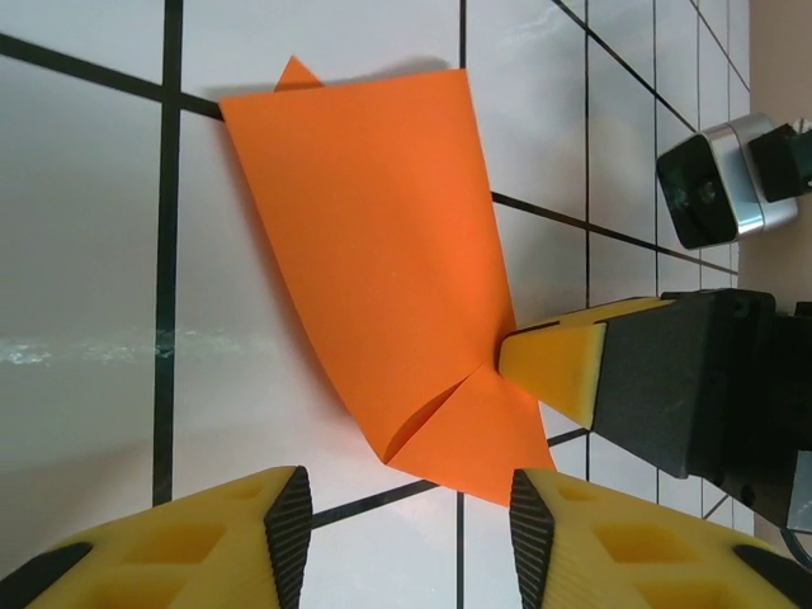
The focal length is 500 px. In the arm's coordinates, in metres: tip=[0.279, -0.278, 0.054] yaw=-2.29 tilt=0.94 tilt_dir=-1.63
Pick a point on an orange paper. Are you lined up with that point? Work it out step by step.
Orange paper: at (368, 180)
Spot straight below the gripper: (278, 452)
Gap right in the image ≈ 0.024 m
Gap up in the image ≈ 0.073 m
Image right, in the arm's axes = (cos(yaw), sin(yaw)) = (cos(-2.29), sin(-2.29)) = (-0.659, -0.752)
Image up, in the arm's axes = (-sin(yaw), cos(yaw)) = (0.752, -0.659)
Move = gap right × image right + gap up × image up = 0.024 × (-0.659, -0.752) + 0.073 × (0.752, -0.659) = (0.039, -0.066) m
Target = tip + move = (0.279, -0.278) + (0.039, -0.066) = (0.318, -0.344) m
Length of the move = √(0.039² + (-0.066)²) = 0.077 m
Lined up (within 0.02 m)? 0.077 ≥ 0.02, so no
